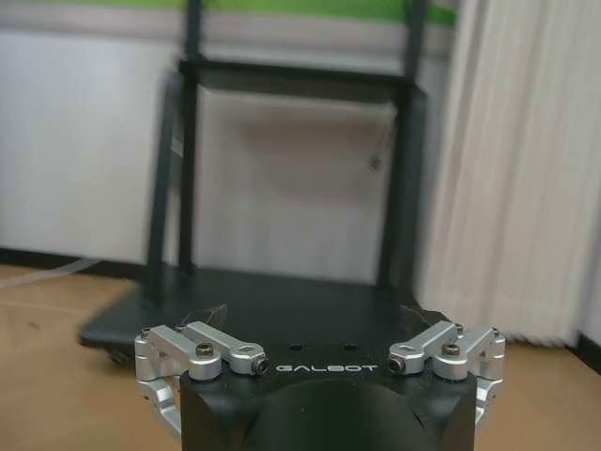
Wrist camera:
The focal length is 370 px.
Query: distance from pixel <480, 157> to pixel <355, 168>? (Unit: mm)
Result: 314 millimeters
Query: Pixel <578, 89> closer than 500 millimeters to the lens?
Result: no
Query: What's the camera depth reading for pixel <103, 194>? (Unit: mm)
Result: 1087 millimeters
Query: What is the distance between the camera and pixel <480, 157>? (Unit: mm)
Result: 840 millimeters
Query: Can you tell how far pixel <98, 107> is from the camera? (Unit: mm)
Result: 1038 millimeters
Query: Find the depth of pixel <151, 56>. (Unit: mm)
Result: 1000 millimeters
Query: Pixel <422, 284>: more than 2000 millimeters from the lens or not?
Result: no
